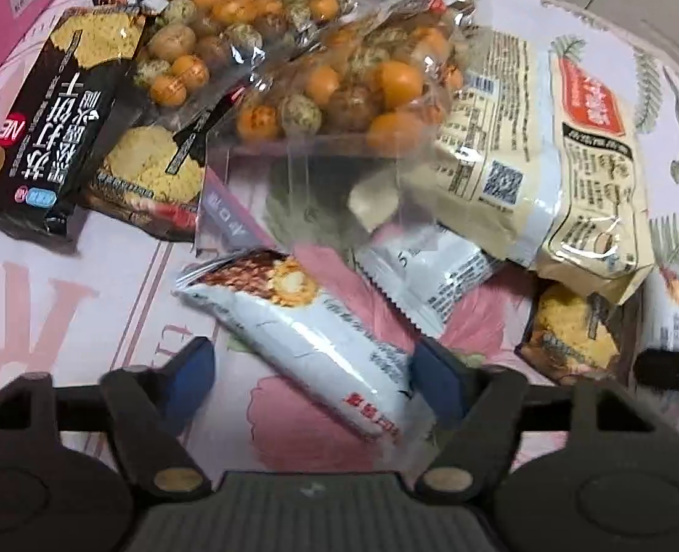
Input: Roughly how much farther back than the spot at pixel (7, 255) is the spot at pixel (659, 241)?
1. 98 mm 2. 467 mm 3. 214 mm 4. 45 mm
Output: 1
Input: Measure the spot at pixel (667, 304) to the spot at pixel (170, 154), straight line.
1. 260 mm 2. 447 mm 3. 767 mm 4. 152 mm
Output: 1
Input: Q: distance between the spot at pixel (7, 255) and the spot at pixel (659, 241)?
1. 698 mm 2. 2392 mm 3. 1292 mm 4. 377 mm
Output: 4
